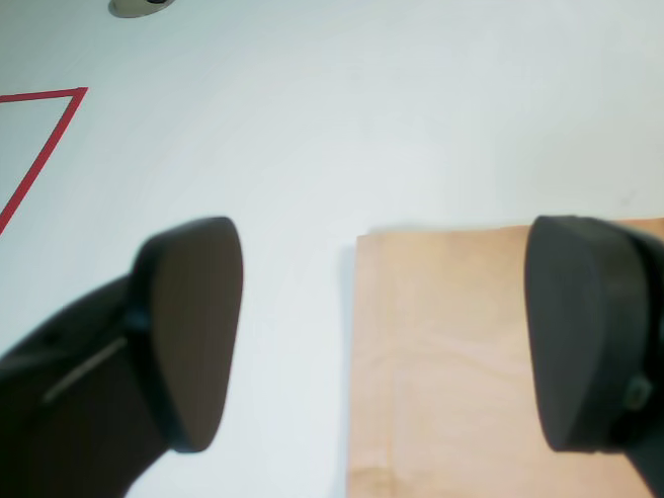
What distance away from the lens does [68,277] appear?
0.38m

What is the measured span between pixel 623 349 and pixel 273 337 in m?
0.25

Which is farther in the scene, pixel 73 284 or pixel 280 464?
pixel 73 284

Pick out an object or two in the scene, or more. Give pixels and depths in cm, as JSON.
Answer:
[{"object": "T-shirt", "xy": [447, 404], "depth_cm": 25.1}]

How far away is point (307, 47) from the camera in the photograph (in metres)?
0.49

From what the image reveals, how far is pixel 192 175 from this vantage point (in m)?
0.42

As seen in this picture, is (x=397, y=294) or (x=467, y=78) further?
(x=467, y=78)

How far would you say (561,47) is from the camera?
403 mm

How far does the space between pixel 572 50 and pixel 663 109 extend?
0.09 meters

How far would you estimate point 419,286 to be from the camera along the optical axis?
30.0 cm

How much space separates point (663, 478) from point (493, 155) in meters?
0.30

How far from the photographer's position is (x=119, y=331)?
79mm

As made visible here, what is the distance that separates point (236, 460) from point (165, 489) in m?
0.04

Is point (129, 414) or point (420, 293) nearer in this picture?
point (129, 414)

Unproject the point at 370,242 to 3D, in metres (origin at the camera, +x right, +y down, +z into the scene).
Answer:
(0.024, -0.004, 0.331)

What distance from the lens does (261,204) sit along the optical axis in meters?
0.38

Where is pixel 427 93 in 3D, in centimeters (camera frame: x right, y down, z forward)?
(7.2, -11.4, 40.9)

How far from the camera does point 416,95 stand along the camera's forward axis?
1.346 ft
